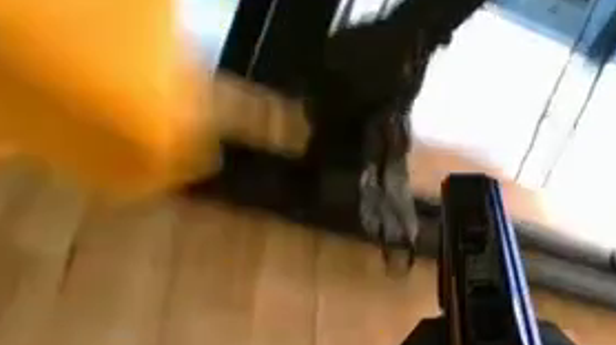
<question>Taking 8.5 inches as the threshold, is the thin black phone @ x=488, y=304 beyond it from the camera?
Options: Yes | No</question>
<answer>No</answer>
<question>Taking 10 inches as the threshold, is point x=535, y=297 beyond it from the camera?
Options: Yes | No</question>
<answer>Yes</answer>
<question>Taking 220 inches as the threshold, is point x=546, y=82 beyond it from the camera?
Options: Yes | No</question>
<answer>No</answer>
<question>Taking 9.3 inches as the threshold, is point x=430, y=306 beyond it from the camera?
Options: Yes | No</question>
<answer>Yes</answer>
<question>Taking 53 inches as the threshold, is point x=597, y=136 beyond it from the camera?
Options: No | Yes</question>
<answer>Yes</answer>
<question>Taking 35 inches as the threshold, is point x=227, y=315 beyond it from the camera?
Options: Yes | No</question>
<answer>No</answer>
